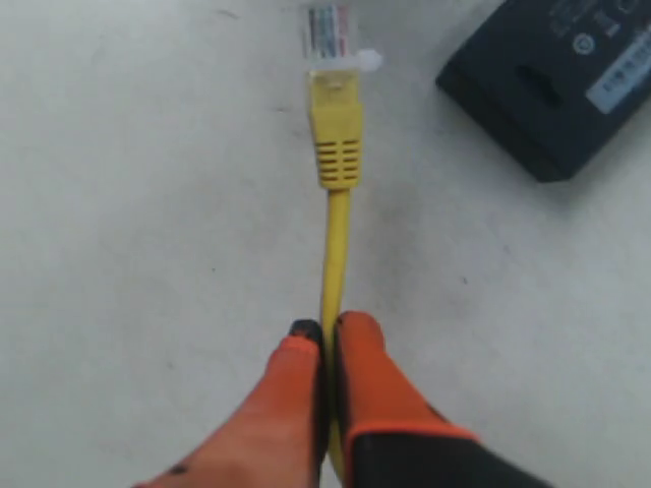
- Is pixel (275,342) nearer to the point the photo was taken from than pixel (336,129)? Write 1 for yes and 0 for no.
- 0
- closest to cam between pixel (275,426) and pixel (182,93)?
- Pixel (275,426)
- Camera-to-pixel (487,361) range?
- Roughly 177 mm
